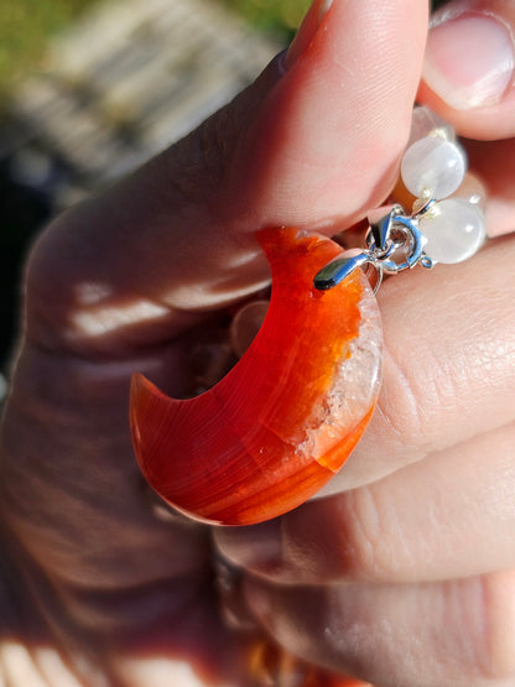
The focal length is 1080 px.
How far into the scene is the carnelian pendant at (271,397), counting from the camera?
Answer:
118mm.
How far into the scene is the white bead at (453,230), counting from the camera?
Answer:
127mm.
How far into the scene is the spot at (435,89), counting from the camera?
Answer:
132mm.
